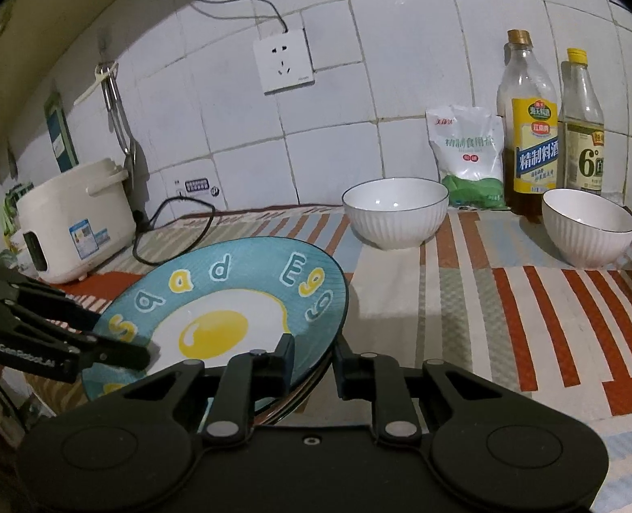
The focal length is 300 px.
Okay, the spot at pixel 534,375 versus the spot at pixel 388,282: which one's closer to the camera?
The spot at pixel 534,375.
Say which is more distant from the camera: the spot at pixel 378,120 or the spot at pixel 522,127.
The spot at pixel 378,120.
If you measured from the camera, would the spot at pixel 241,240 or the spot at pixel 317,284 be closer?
The spot at pixel 317,284.
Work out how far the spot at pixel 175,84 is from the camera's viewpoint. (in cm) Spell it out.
Forty-six centimetres.
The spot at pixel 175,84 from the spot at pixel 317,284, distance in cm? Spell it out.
Fifty-one centimetres.
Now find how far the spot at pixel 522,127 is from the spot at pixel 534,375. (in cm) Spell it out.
Thirty centimetres.
